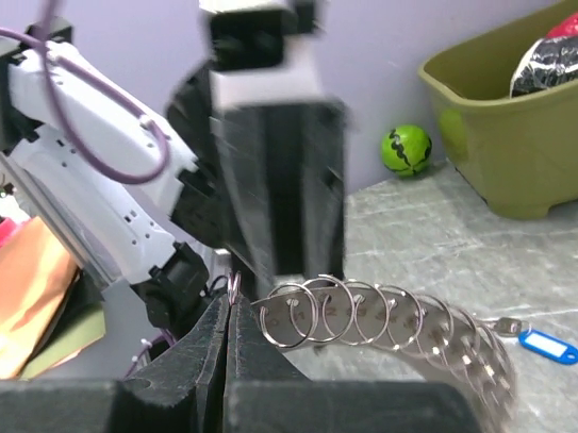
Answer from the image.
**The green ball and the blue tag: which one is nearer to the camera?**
blue tag

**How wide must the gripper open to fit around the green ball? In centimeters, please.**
7.6

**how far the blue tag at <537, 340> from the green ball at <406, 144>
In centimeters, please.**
38.1

